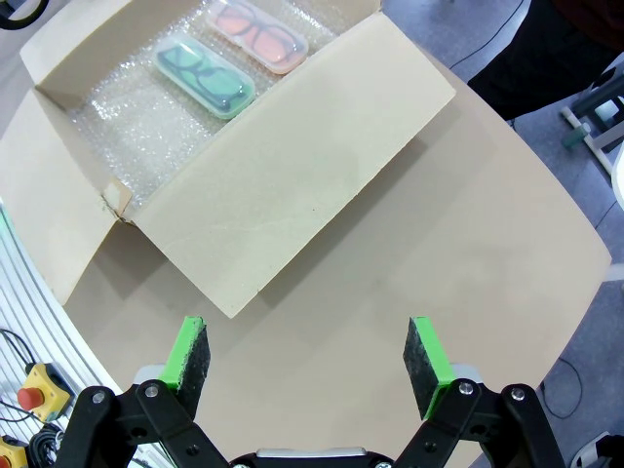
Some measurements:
how far away is point <605, 115> from the camera in this shot
[millimeters]
1277 mm.
how far away is the pink case at <258, 33> from the camera in this shot
[millimeters]
404 mm.
how far away is point <362, 161> from the camera in this shot
[millimeters]
327 mm.
how far away is the green case at <206, 77> from the camera in this shot
[millimeters]
394 mm.
how far away is point <49, 226> from the camera in this shot
[millimeters]
292 mm.
